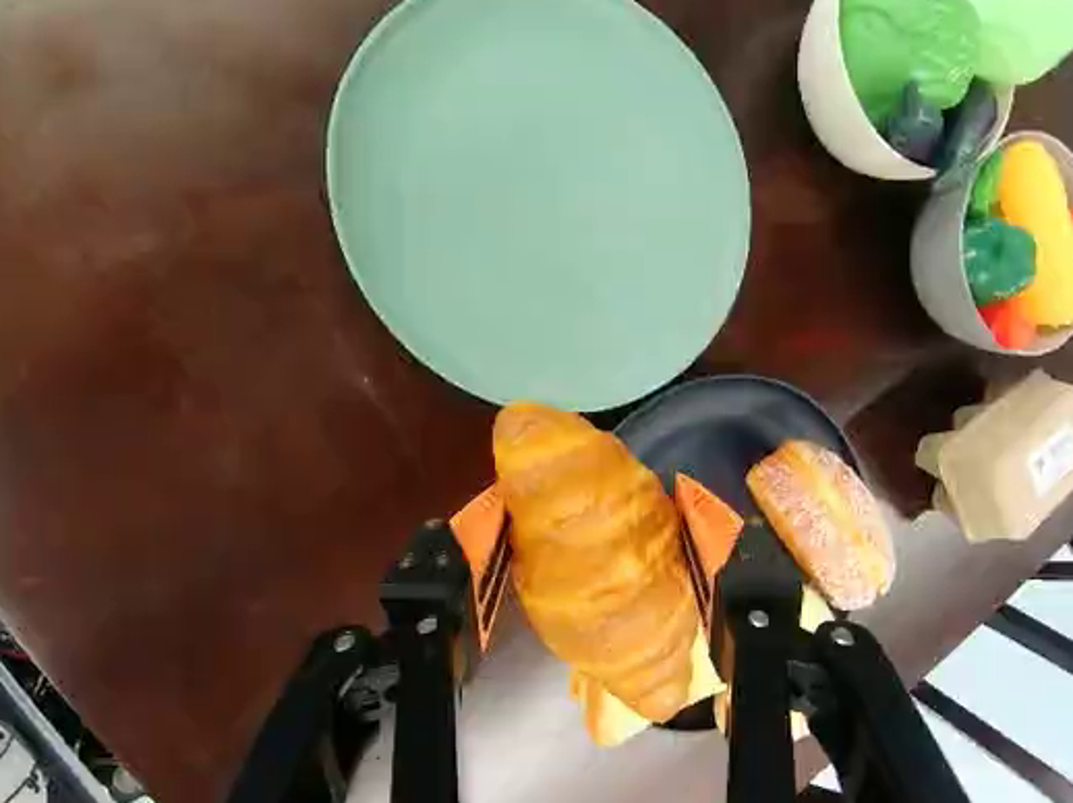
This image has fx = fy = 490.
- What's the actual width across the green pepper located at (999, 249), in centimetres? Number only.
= 4.8
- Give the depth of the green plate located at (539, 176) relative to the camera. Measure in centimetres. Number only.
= 29.3
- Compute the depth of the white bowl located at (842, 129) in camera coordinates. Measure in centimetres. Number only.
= 32.5
